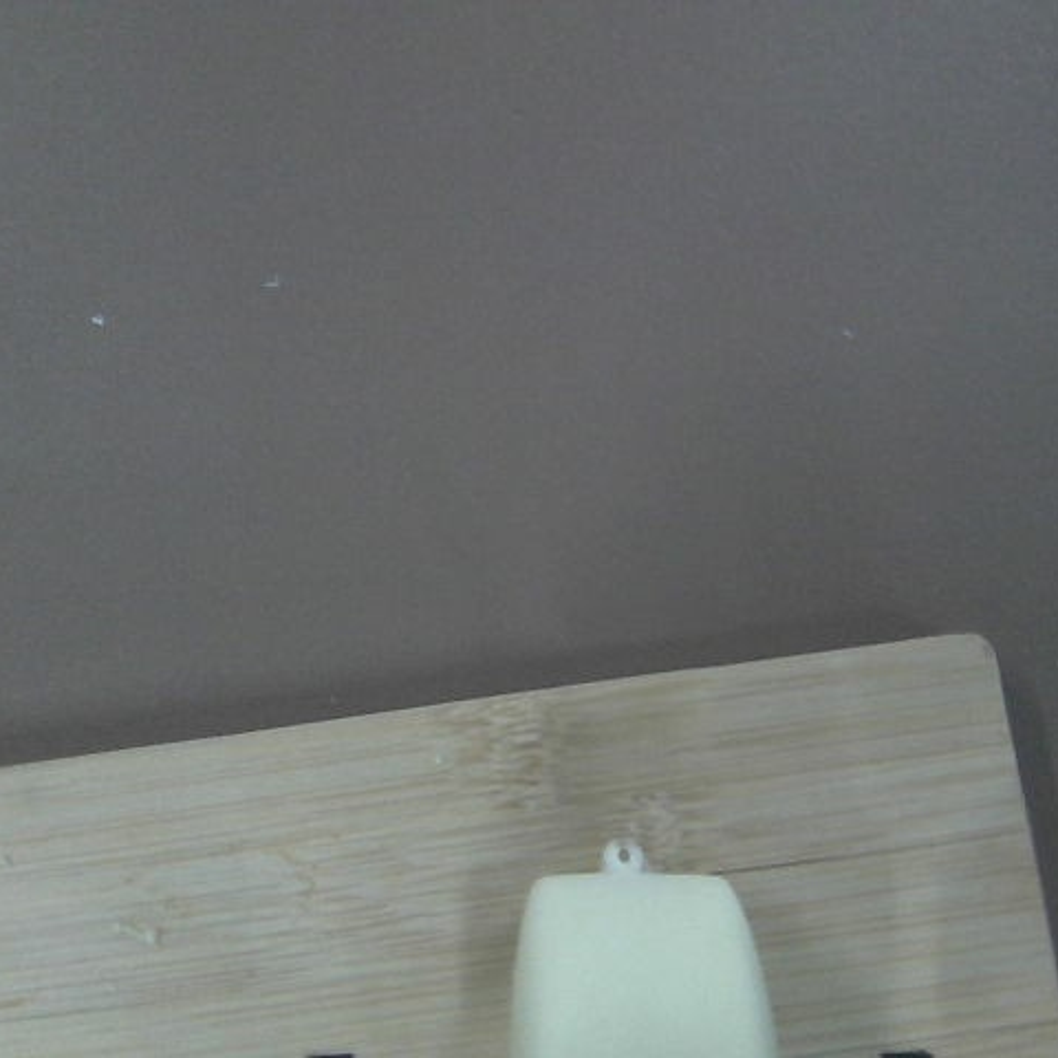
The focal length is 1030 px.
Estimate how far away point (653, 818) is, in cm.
17.4
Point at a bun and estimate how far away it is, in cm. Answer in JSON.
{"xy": [633, 973], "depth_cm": 13.7}
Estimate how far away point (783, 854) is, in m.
0.172
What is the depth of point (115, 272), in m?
0.207
